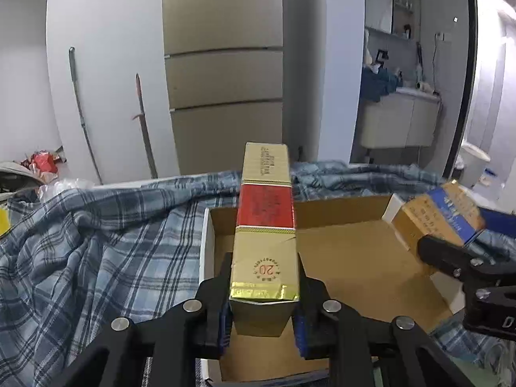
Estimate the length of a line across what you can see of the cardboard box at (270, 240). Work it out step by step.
True size: about 2.2 cm
Opposite edges: (234, 238), (295, 242)
Apparent size = sqrt((295 - 234)^2 + (242 - 238)^2) = 61 px
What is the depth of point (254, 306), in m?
0.07
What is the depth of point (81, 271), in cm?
19.5
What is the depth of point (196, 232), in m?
0.29
